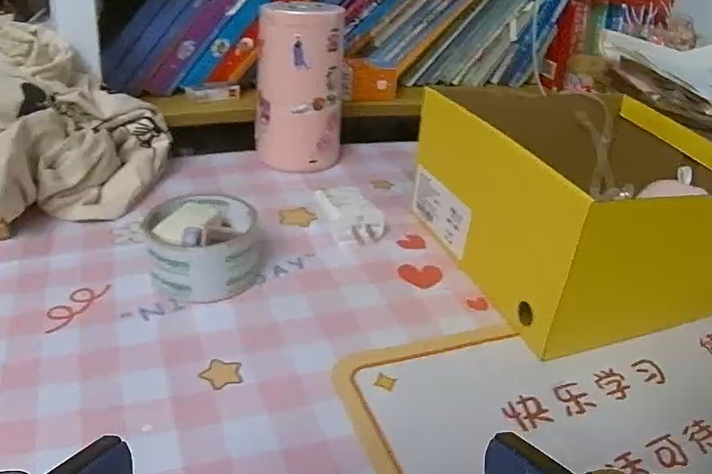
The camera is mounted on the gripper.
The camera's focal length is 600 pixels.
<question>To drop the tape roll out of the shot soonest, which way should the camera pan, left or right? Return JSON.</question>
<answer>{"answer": "right"}</answer>
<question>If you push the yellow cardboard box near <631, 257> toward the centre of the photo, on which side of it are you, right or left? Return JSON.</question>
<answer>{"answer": "right"}</answer>
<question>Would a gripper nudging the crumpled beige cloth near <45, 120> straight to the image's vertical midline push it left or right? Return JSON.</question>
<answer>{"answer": "right"}</answer>
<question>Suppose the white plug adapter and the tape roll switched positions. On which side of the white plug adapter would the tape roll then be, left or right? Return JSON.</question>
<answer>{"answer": "right"}</answer>
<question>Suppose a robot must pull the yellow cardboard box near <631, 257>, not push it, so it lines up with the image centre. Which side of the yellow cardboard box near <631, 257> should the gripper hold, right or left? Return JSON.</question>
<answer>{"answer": "left"}</answer>
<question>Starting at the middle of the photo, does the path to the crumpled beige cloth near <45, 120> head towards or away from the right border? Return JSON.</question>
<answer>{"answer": "away from"}</answer>
